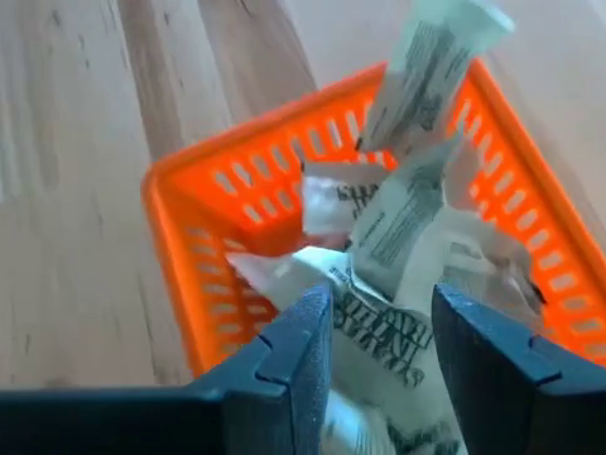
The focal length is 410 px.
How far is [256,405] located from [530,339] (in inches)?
2.07

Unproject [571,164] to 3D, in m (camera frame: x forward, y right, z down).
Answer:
(0.164, 0.115, -0.027)

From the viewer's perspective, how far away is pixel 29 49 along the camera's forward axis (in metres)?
0.250

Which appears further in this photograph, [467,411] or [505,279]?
[505,279]

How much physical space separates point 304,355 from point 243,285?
0.286 feet

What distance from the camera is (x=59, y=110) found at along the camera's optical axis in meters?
0.232

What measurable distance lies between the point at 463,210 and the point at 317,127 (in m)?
0.055

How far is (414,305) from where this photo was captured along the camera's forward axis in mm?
115

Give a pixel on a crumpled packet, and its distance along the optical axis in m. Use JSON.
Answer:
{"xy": [379, 335], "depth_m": 0.115}

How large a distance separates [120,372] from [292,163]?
11.7cm

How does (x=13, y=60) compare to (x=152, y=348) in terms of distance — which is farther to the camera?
(x=13, y=60)

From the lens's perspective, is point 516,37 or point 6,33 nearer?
point 516,37

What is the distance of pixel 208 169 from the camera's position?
142mm

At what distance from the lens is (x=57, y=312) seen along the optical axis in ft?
0.651

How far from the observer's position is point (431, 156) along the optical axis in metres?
0.124

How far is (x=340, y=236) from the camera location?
139mm

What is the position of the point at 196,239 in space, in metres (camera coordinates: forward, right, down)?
(0.143, -0.035, 0.004)

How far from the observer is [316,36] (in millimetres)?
210
